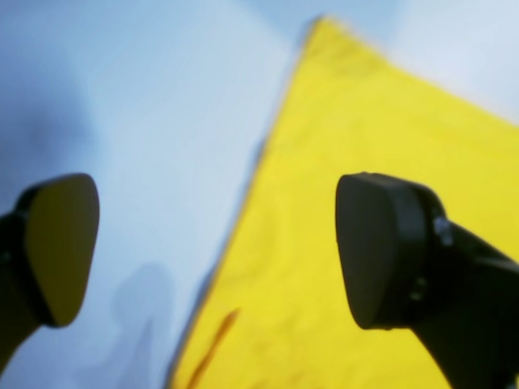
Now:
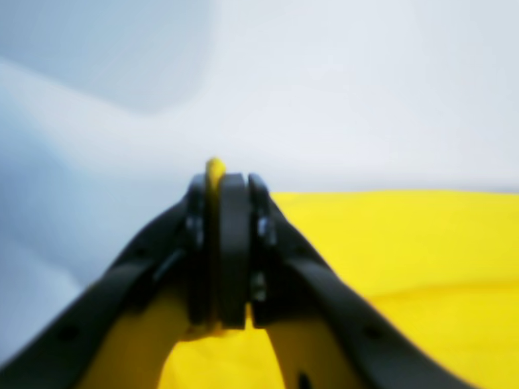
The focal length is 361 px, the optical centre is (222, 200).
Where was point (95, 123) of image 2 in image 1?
[285, 61]
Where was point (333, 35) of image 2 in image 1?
[494, 74]
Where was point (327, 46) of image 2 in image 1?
[487, 80]
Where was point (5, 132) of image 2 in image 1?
[207, 38]
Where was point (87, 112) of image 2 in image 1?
[281, 51]
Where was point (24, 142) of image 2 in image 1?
[221, 52]
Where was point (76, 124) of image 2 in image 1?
[269, 56]
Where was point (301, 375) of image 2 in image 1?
on the gripper
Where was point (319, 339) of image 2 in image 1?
on the gripper
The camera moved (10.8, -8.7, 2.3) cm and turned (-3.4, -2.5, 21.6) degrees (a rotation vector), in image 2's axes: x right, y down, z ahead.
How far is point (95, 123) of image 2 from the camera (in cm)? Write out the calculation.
In image 1: (285, 61)
Lens distortion: small
Without the rotation = (285, 61) rotated by (3.4, 2.5, -21.6) degrees = (241, 18)
Parallax in x = 241 − 95 = 146 px
Pixels from centre = 241 − 222 = 19 px
Depth = (focal length × move right − pixels from centre × move ahead) ÷ parallax = (361 × 10.8 − 19 × 2.3) ÷ 146 = (3898.8 − 43.7) ÷ 146 = 3855.1 ÷ 146 = 26.4 cm
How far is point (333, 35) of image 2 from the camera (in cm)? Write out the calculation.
In image 1: (494, 74)
Lens distortion: small
Without the rotation = (494, 74) rotated by (3.4, 2.5, -21.6) degrees = (454, -56)
Parallax in x = 454 − 333 = 121 px
Pixels from centre = 454 − 222 = 232 px
Depth = (focal length × move right − pixels from centre × move ahead) ÷ parallax = (361 × 10.8 − 232 × 2.3) ÷ 121 = (3898.8 − 533.6) ÷ 121 = 3365.2 ÷ 121 = 27.8 cm
